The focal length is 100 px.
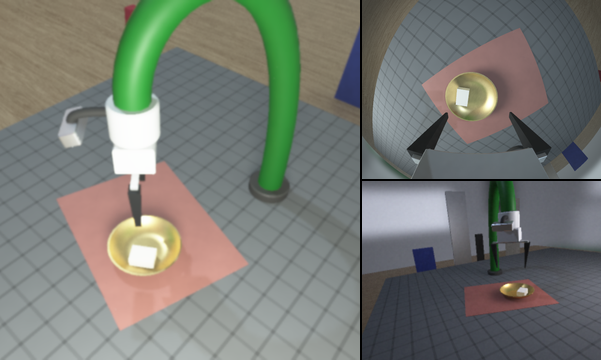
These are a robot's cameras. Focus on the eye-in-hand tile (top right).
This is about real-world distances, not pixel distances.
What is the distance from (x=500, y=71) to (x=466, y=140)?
10.52 inches

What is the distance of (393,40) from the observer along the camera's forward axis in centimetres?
21.8

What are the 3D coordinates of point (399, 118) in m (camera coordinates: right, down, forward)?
(-0.339, 0.122, 0.302)

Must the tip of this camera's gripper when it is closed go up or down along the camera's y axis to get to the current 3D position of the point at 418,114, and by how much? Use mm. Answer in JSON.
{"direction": "down", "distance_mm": 44}

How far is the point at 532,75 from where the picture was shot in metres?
0.265

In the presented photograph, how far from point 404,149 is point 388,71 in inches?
17.03

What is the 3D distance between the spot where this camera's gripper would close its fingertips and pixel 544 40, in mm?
288

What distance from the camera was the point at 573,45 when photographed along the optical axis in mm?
234

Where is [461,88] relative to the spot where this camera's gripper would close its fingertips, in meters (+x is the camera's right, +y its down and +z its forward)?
(-0.047, -0.045, 0.086)

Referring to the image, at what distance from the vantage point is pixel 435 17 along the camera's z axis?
0.693 ft

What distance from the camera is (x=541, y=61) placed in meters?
0.254

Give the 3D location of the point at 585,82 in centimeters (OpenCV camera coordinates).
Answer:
(48.0, -3.4, 27.7)

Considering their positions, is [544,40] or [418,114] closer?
[544,40]

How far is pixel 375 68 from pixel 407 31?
5.100 ft

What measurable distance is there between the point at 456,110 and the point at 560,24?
45.5 centimetres

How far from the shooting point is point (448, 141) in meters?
0.330

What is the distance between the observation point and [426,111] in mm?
292

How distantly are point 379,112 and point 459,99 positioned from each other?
0.456 m

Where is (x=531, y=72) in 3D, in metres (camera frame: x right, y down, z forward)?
(0.148, -0.050, 0.263)

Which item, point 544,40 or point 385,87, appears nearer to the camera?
point 544,40

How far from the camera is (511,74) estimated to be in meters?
0.263

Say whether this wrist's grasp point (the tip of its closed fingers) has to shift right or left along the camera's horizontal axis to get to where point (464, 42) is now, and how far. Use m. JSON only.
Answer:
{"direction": "left", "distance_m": 0.039}

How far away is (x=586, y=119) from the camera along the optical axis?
1.129ft

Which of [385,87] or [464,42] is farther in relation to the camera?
[385,87]

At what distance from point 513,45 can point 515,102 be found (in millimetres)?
165
